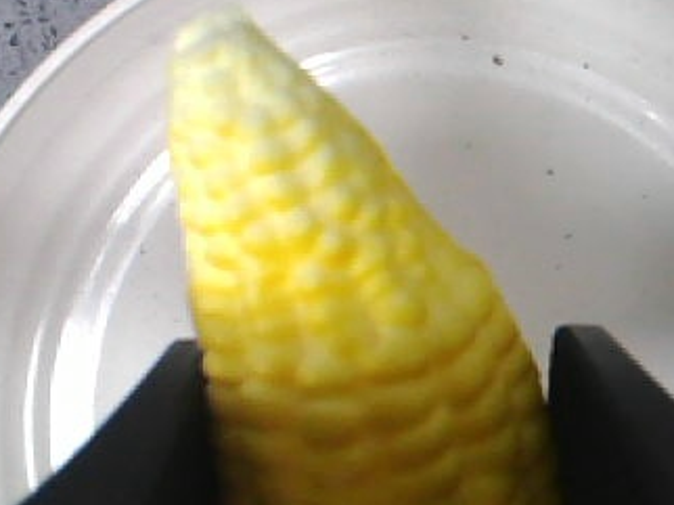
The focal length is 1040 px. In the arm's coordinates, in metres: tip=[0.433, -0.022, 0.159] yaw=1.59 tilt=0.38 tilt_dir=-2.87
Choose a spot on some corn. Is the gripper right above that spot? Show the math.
Corn: at (377, 397)
Spot straight below the gripper: (385, 404)
Gap right in the picture ≈ 0.000 m
Gap up in the picture ≈ 0.005 m
Picture right, in the arm's axes = (cos(yaw), sin(yaw)) = (cos(1.59), sin(1.59)) = (-0.019, 1.000)
Picture up, in the arm's axes = (-sin(yaw), cos(yaw)) = (-1.000, -0.019)
Move = gap right · picture right + gap up · picture up = 0.000 · (-0.019, 1.000) + 0.005 · (-1.000, -0.019) = (-0.005, 0.000) m
Target = tip + move = (0.433, -0.022) + (-0.005, 0.000) = (0.428, -0.022) m
Distance to move = √((-0.005)² + 0.000²) = 0.005 m
Lined up (within 0.02 m)? 0.005 < 0.02, so yes
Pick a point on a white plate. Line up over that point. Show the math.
White plate: at (666, 166)
Spot straight below the gripper: (385, 404)
Gap right in the picture ≈ 0.045 m
Gap up in the picture ≈ 0.025 m
Picture right, in the arm's axes = (cos(yaw), sin(yaw)) = (cos(1.59), sin(1.59)) = (-0.019, 1.000)
Picture up, in the arm's axes = (-sin(yaw), cos(yaw)) = (-1.000, -0.019)
Move = gap right · picture right + gap up · picture up = 0.045 · (-0.019, 1.000) + 0.025 · (-1.000, -0.019) = (-0.026, 0.045) m
Target = tip + move = (0.433, -0.022) + (-0.026, 0.045) = (0.407, 0.023) m
Distance to move = √((-0.026)² + 0.045²) = 0.052 m
Lined up already (within 0.02 m)? 0.052 ≥ 0.02, so no
